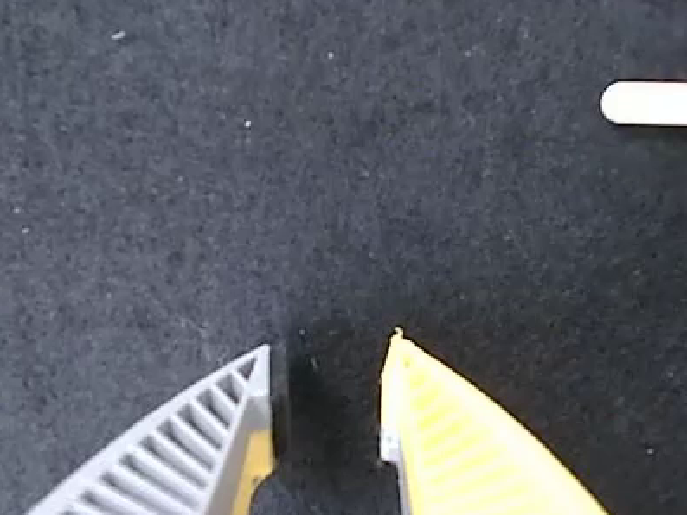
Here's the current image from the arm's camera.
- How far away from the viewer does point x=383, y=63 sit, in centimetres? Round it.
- 12 centimetres
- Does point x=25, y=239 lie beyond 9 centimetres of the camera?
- yes
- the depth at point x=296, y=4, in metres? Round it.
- 0.12 metres
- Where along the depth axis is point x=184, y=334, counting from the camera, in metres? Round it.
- 0.13 metres
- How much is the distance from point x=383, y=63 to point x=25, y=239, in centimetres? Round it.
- 6 centimetres
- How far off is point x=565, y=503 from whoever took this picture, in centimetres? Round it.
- 8 centimetres
